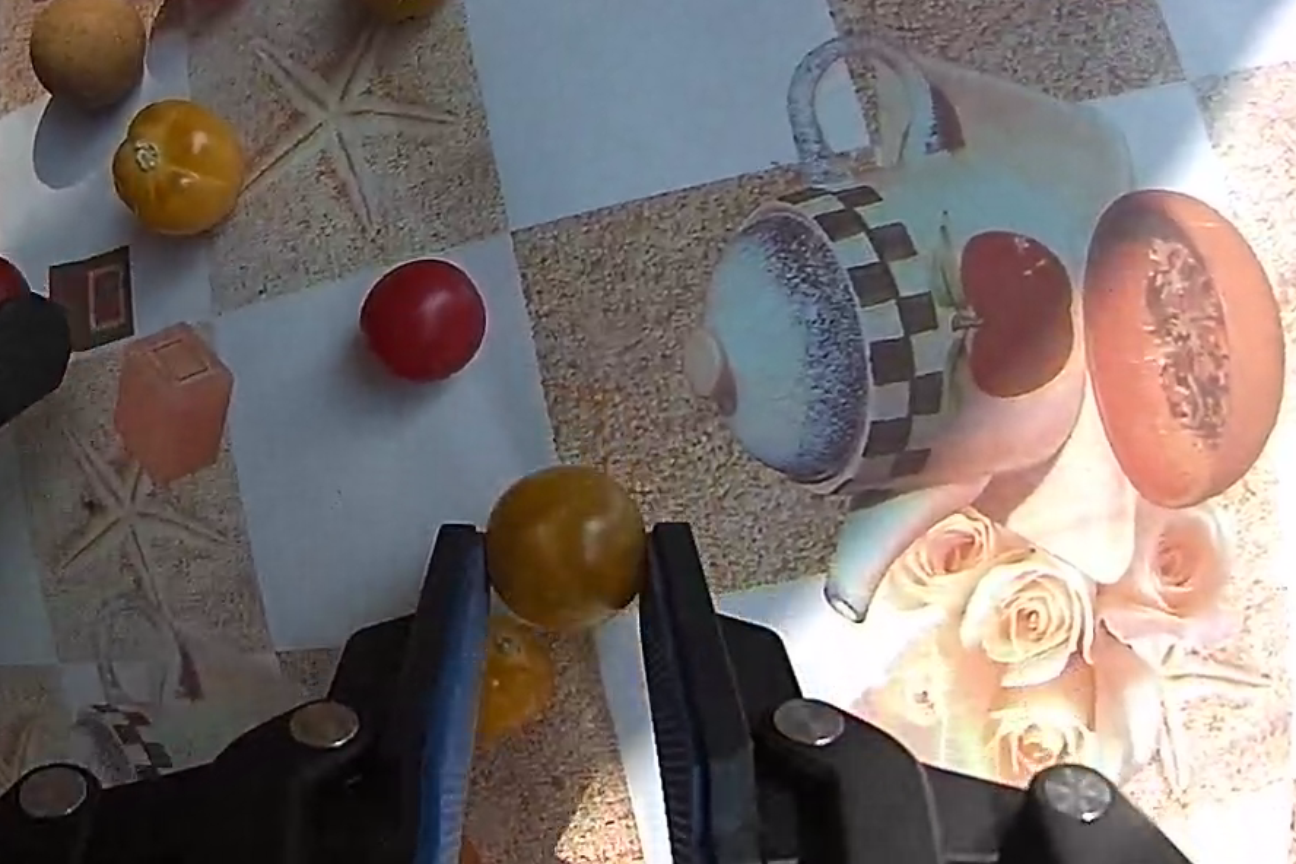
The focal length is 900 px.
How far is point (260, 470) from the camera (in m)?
0.16
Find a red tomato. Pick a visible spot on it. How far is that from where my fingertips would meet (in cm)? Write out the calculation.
Where the fingertips would meet: pixel (565, 574), depth: about 12.9 cm
Red tomato: pixel (422, 315), depth: about 14.0 cm
Ahead = object depth - fingertip depth = 14.0 - 12.9 = 1.1 cm
Right of the fingertips: about -2.2 cm
Down from the fingertips: about -3.8 cm
Straight-line distance = sqrt(ahead^2 + right^2 + down^2) = sqrt(1.1^2 + (-2.2)^2 + (-3.8)^2) = 4.5 cm
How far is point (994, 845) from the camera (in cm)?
6.0
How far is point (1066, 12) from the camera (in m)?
0.13
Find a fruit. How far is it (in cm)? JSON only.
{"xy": [180, 165], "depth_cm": 14.7}
